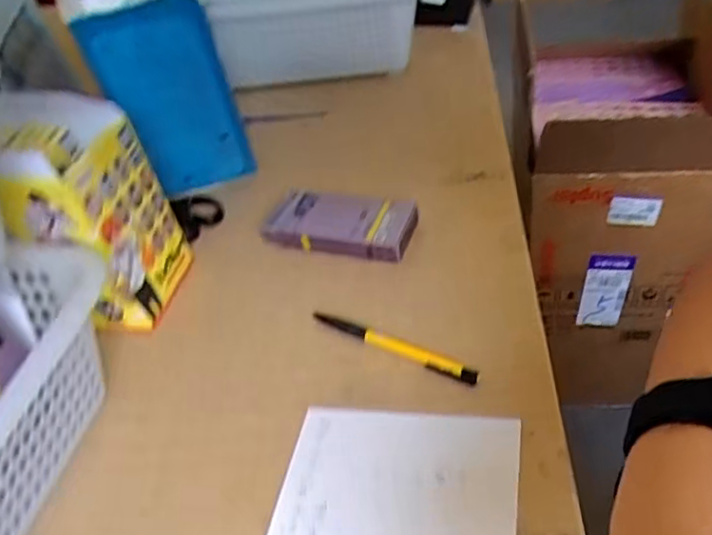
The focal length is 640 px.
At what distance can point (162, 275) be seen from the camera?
54.3 cm

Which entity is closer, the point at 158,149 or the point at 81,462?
the point at 81,462

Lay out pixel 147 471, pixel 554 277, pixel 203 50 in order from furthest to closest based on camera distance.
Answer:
pixel 554 277 > pixel 203 50 > pixel 147 471

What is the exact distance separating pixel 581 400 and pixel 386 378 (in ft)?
2.797

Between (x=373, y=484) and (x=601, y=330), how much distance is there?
80.2 cm

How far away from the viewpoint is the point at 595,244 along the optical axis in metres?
0.964

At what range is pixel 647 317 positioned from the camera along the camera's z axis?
3.415 ft

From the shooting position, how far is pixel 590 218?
3.051 ft

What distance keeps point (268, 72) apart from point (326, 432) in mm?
561

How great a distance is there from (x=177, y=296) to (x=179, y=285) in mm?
12

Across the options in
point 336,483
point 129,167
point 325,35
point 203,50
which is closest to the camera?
point 336,483

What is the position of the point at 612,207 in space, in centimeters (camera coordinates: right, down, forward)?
(38.3, -9.1, 91.4)

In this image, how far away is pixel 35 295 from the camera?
465mm

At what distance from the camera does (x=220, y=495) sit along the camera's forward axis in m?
0.407

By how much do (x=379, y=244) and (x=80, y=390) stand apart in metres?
0.244

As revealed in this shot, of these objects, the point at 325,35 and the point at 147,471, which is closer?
the point at 147,471

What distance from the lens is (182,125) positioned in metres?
0.634

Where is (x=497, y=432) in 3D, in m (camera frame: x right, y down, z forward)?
(0.093, 0.108, 0.399)

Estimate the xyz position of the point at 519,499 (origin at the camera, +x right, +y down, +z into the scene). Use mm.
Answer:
(98, 139, 359)

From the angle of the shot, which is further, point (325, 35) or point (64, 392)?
point (325, 35)

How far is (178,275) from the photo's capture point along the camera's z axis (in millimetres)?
560

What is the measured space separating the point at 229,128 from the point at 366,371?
0.305 meters

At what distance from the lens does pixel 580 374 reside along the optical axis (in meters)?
1.136
